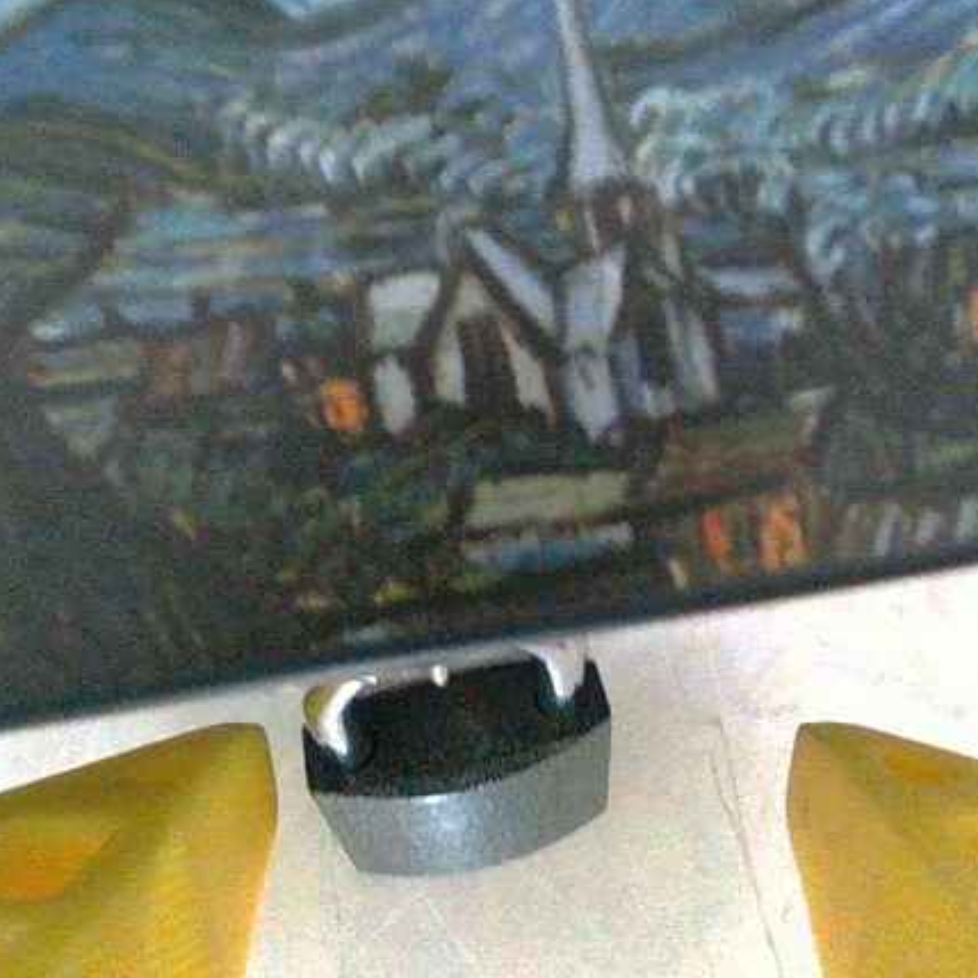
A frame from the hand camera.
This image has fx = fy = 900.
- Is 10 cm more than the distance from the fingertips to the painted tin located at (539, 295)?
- Yes.
